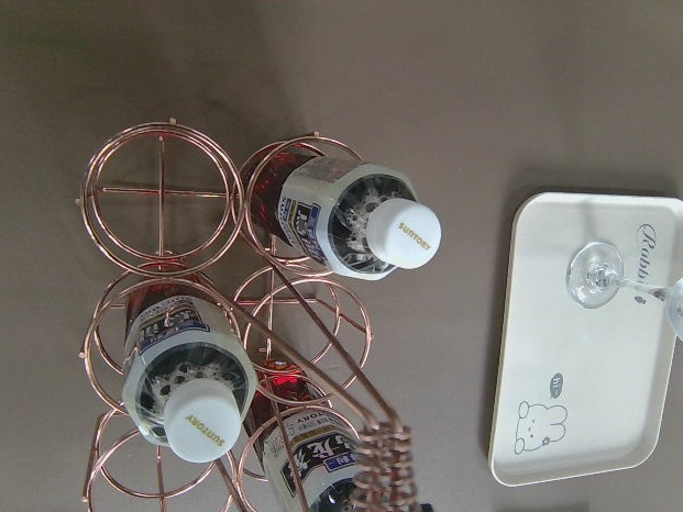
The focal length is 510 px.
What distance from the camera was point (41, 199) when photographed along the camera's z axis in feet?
1.22

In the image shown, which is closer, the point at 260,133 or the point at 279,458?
the point at 279,458

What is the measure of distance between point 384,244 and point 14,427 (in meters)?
0.34

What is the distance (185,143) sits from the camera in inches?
15.53

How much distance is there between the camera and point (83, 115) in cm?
37.1

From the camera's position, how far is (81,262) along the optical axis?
1.269 feet

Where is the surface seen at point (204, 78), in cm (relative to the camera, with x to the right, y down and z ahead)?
(-10.5, -13.5, 39.1)

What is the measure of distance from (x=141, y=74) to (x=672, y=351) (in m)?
0.61

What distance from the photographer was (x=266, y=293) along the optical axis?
1.418 feet

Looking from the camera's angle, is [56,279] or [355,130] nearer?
[56,279]

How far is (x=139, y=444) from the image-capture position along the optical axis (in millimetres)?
422

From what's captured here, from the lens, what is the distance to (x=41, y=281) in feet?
1.25

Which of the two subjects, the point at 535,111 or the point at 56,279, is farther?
the point at 535,111

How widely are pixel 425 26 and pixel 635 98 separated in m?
0.24

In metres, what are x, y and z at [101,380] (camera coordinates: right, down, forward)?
(-0.191, 0.099, 0.405)

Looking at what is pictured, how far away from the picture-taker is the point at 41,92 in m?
0.36

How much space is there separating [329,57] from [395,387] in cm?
30.0

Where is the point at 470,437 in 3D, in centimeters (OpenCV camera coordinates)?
(13.1, 18.6, 52.0)

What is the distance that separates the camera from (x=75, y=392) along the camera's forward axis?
40.0 cm

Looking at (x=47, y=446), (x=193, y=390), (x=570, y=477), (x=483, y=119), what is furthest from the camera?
(x=570, y=477)

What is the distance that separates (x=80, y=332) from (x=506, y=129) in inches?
15.90

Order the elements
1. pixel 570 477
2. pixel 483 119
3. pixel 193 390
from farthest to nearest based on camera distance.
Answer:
pixel 570 477 > pixel 483 119 > pixel 193 390

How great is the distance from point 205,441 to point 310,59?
305mm
